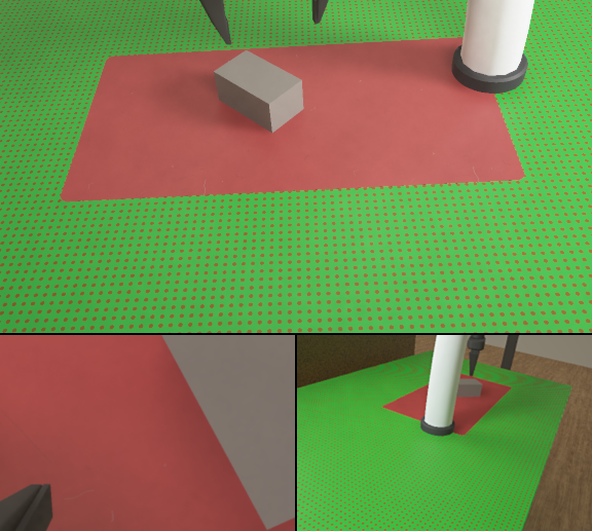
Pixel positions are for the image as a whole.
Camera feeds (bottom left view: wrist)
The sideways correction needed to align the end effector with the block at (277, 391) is 2.5 cm to the right.
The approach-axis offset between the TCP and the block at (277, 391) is 4.5 cm.
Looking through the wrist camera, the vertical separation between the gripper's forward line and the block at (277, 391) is 2.1 cm up.
